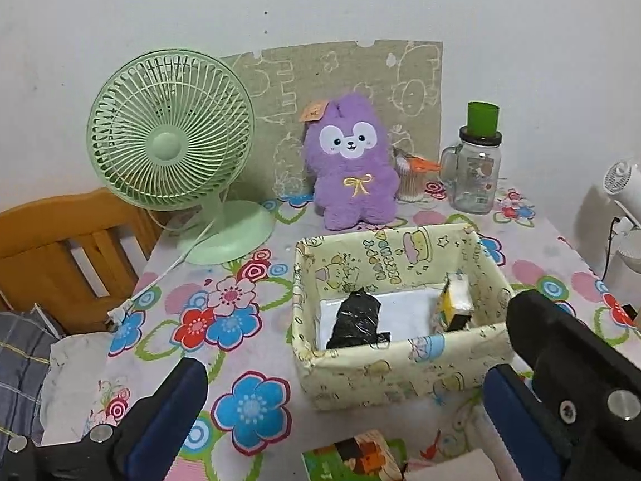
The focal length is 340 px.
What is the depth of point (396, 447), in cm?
28.0
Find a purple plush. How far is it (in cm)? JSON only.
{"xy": [352, 165], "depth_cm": 51.5}
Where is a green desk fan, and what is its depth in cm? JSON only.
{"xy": [171, 142], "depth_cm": 34.2}
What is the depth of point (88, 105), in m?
0.465
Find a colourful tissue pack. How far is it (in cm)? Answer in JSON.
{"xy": [351, 466], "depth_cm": 24.6}
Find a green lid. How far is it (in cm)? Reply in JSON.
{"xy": [483, 120], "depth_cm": 47.3}
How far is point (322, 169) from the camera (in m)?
0.531
